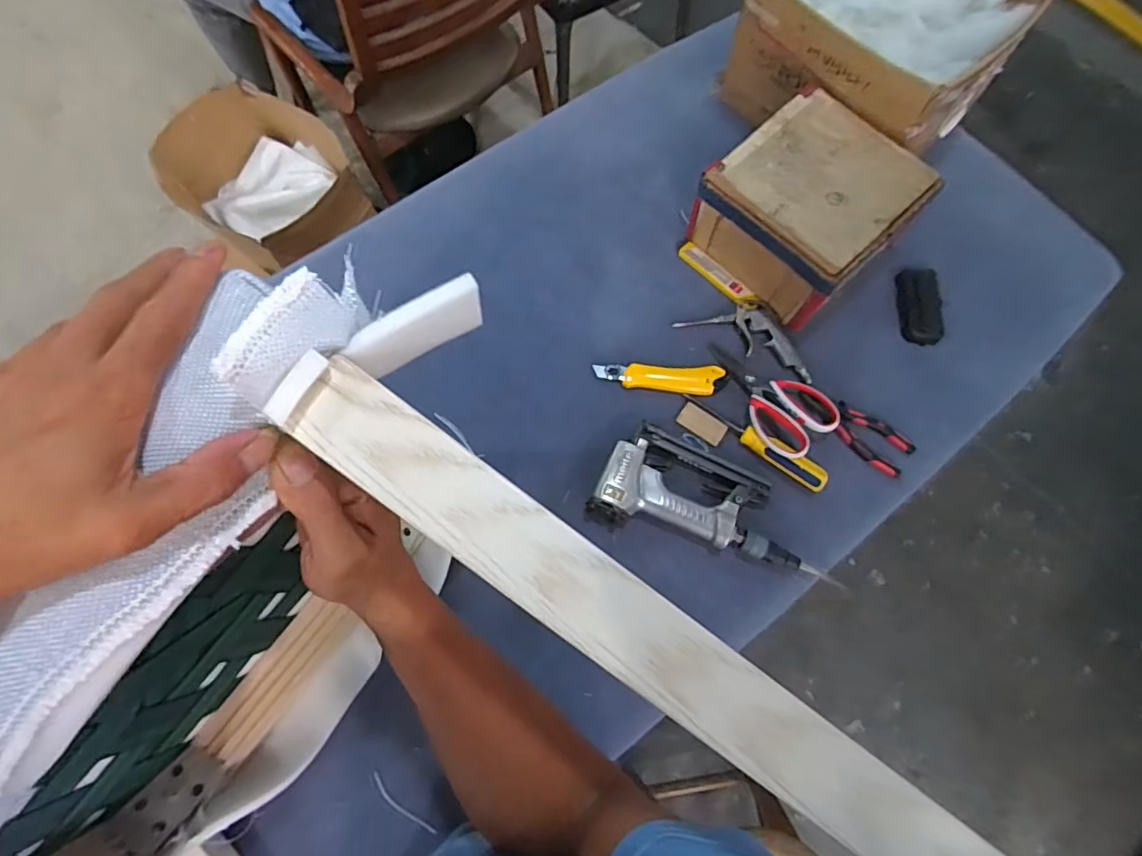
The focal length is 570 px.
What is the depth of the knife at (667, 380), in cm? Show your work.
Edge pixels: (595, 376), (725, 380)
Real size across the line of sight ≈ 17.2 cm
Size in the image = √((725 − 595)² + (380 − 376)²) = 130 px
Depth = focal length × real size ÷ size in the image = 570 × 17.2 ÷ 130 = 75.4 cm
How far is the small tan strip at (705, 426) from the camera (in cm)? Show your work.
Edge pixels: (680, 410), (723, 439)
Real size across the line of sight ≈ 6.7 cm
Size in the image = √((723 − 680)² + (439 − 410)²) = 52 px
Depth = focal length × real size ÷ size in the image = 570 × 6.7 ÷ 52 = 73.4 cm
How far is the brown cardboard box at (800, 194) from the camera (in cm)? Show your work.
Edge pixels: (872, 126), (729, 277)
Real size across the line of sight ≈ 28.2 cm
Size in the image = √((872 − 729)² + (277 − 126)²) = 208 px
Depth = focal length × real size ÷ size in the image = 570 × 28.2 ÷ 208 = 77.3 cm
